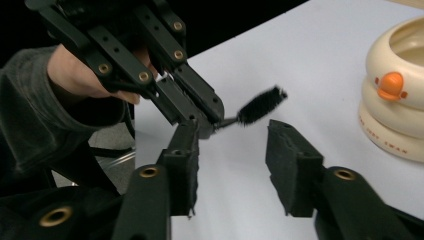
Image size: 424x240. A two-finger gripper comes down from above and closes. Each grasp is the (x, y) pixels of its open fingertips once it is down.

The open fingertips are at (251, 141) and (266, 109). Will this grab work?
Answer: No

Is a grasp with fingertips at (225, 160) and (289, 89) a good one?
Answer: Yes

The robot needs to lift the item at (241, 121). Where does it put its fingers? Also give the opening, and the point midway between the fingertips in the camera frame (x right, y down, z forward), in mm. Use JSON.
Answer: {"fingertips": [[223, 151], [296, 94]], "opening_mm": 77, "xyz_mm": [40, 1, 172]}

